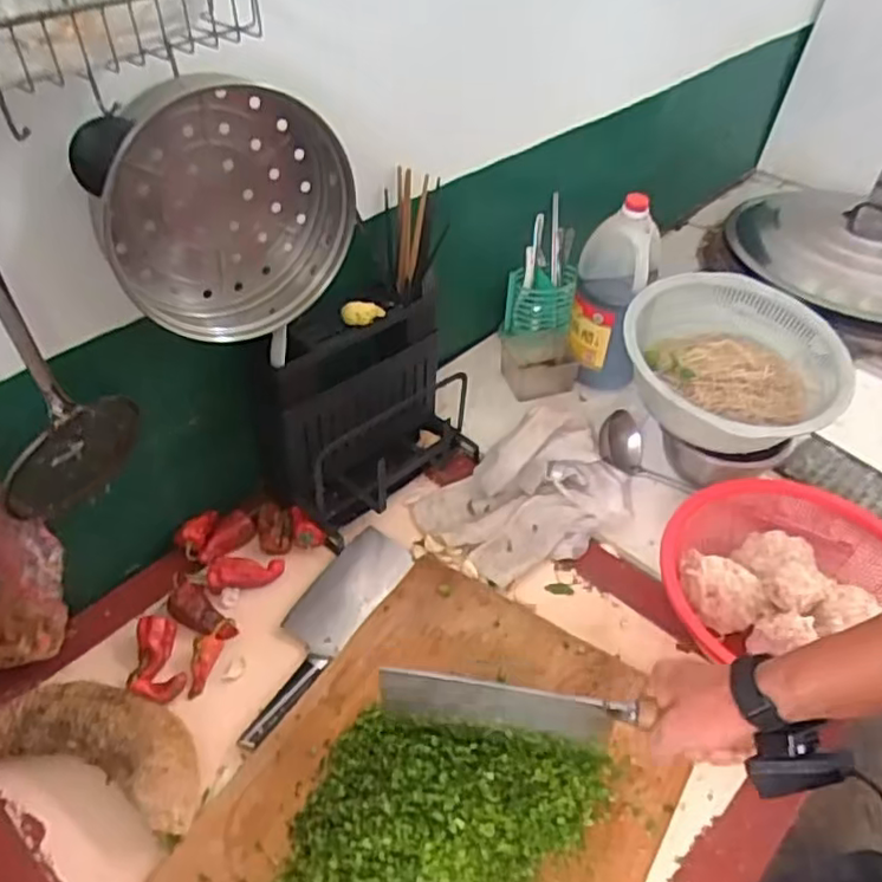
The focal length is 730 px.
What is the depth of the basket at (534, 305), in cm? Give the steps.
Edge pixels: (505, 300), (573, 300)
Actual span ~ 11.4 cm
Apparent span = 573 - 505 = 68 px
Depth = focal length * actual span / apparent span = 730 * 11.4 / 68 = 122.4 cm
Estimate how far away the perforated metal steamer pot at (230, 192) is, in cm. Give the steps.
Edge pixels: (73, 171), (352, 171)
Actual span ~ 26.8 cm
Apparent span = 352 - 73 = 279 px
Depth = focal length * actual span / apparent span = 730 * 26.8 / 279 = 70.1 cm
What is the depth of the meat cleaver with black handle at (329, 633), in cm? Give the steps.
Edge pixels: (405, 547), (237, 742)
Actual span ~ 29.7 cm
Apparent span = sqrt((405 - 237)**2 + (742 - 547)**2) = 257 px
Depth = focal length * actual span / apparent span = 730 * 29.7 / 257 = 84.4 cm
